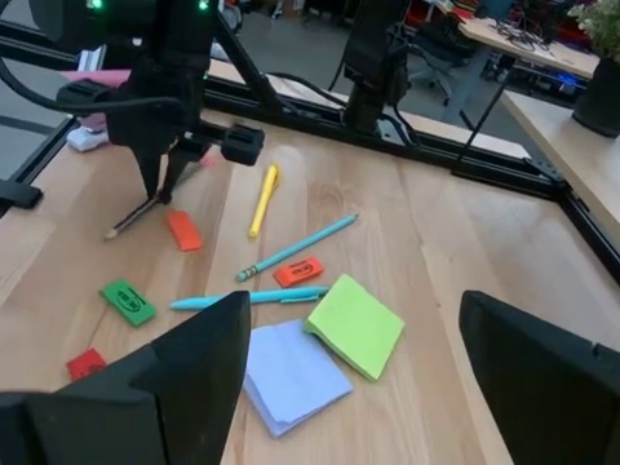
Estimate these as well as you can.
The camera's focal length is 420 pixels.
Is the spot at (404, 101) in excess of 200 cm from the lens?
Yes

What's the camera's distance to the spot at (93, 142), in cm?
Somewhere near 46 cm.

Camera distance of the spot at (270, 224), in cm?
45 cm.

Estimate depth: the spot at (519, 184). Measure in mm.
679 mm.

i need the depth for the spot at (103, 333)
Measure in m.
Its depth is about 0.31 m.

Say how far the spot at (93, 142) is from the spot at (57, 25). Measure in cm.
~20 cm

